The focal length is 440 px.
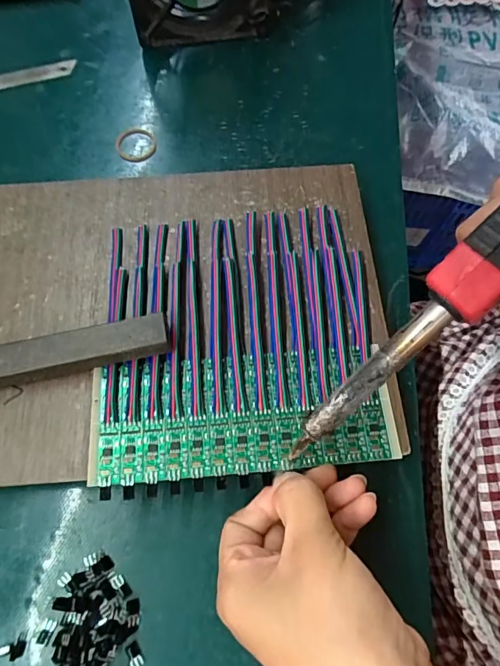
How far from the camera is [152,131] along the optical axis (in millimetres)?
365

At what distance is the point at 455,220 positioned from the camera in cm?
97.2

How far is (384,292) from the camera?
0.309 meters

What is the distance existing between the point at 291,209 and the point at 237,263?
57mm

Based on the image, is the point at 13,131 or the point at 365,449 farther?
the point at 13,131

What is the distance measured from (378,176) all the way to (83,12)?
0.324m

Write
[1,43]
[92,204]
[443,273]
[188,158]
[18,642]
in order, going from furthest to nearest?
1. [1,43]
2. [188,158]
3. [92,204]
4. [18,642]
5. [443,273]

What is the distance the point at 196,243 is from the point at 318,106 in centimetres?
18.4

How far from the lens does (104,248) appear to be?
0.287m

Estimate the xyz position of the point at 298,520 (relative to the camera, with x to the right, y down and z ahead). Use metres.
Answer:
(0.022, 0.083, 0.196)

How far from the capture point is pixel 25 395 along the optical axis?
0.823 feet

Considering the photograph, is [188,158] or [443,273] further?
[188,158]

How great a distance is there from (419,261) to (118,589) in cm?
104.4

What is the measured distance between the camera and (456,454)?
31.7cm

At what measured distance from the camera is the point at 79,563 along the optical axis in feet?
0.808

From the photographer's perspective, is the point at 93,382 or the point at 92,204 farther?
the point at 92,204

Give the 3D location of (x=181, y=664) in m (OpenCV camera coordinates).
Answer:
(-0.035, 0.171, 0.228)

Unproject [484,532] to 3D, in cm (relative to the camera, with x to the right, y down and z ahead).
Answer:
(13.3, 11.4, 25.1)

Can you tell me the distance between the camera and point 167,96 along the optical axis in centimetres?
38.2

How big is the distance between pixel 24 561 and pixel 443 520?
271 millimetres

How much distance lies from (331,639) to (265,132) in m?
0.345

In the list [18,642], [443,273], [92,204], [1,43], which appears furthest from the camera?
[1,43]

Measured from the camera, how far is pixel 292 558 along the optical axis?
18.6cm
